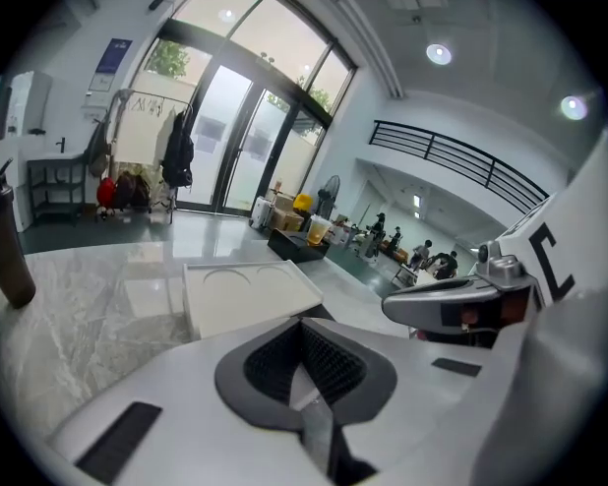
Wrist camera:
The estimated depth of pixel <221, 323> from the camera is 16 centimeters.
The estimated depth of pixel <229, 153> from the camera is 207 centimeters.
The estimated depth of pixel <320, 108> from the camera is 251 centimeters.
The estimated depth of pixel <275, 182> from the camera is 268 centimeters.
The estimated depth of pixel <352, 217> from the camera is 533 centimeters.
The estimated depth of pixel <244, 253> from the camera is 46 centimeters.
